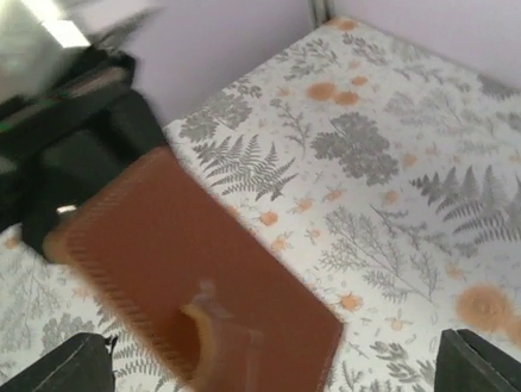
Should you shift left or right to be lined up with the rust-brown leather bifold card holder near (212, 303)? Left.
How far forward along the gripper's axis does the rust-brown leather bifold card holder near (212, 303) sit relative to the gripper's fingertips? Roughly 61 mm.
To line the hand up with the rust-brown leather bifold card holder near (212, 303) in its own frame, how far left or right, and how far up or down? Left by 22 mm, down by 37 mm.
